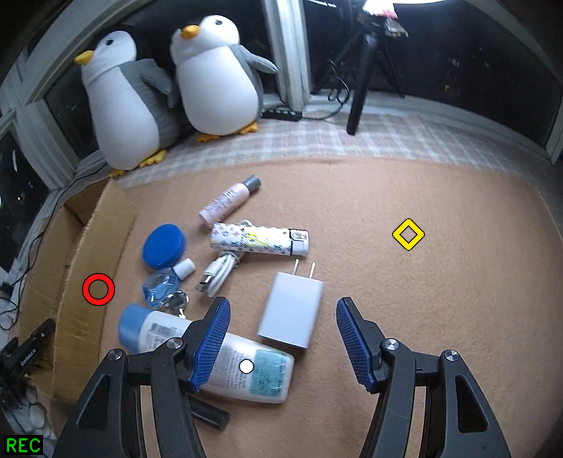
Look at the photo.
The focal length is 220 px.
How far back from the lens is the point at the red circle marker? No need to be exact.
~16 cm.
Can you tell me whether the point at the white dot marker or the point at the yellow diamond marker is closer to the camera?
The point at the white dot marker.
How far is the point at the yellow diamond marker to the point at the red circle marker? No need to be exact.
~31 cm.
